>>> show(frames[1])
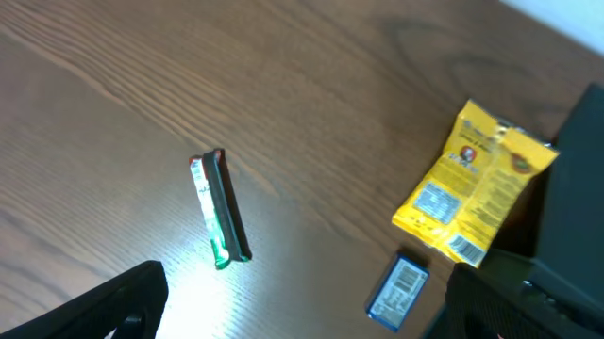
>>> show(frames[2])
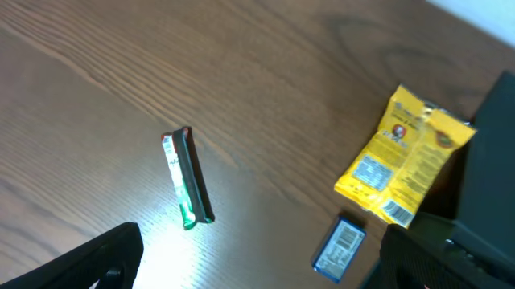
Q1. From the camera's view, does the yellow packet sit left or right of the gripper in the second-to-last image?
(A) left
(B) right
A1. B

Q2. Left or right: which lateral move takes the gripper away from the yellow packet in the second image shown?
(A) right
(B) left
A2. B

